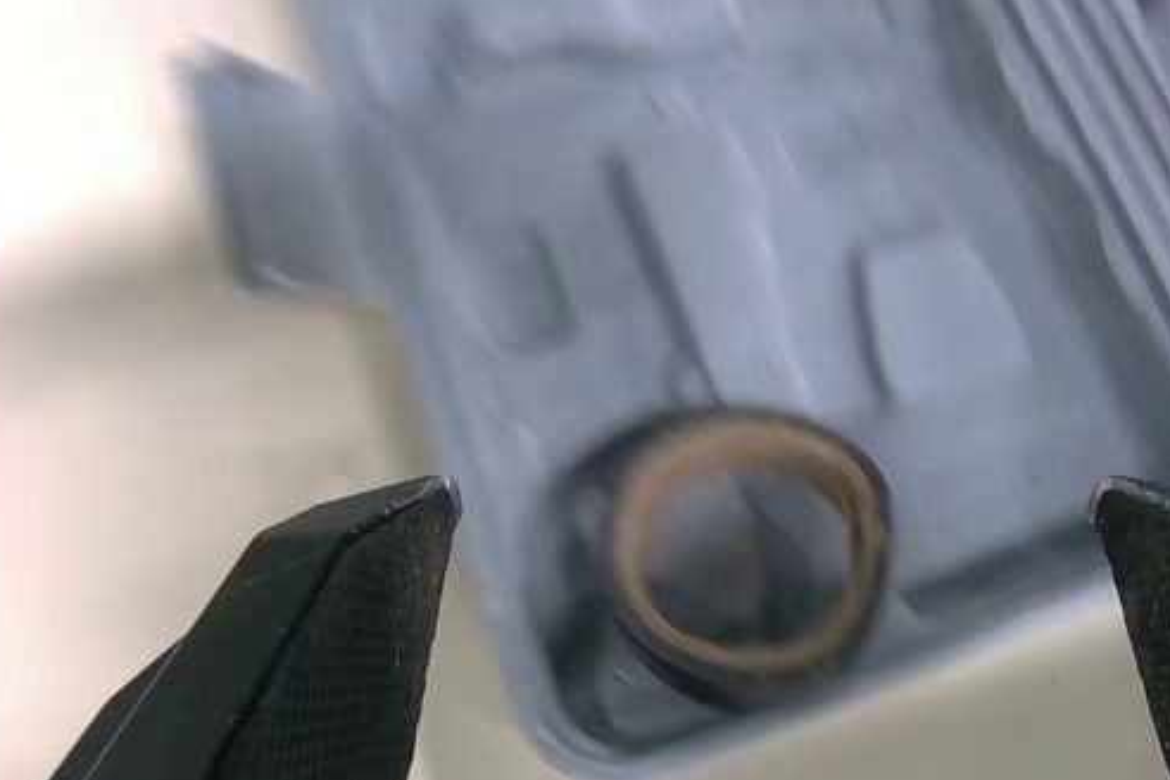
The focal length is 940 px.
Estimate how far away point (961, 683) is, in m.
0.140
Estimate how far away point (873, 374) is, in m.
0.154
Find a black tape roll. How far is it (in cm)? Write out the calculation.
Position in the image: (697, 448)
Opposite edges: (751, 410), (751, 707)
Span in pixels = 707 − 410 = 297 px
Physical span ≈ 4.1 cm
Depth = focal length × physical span ÷ span in pixels = 940 × 4.1 ÷ 297 = 13.0 cm
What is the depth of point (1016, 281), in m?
0.161
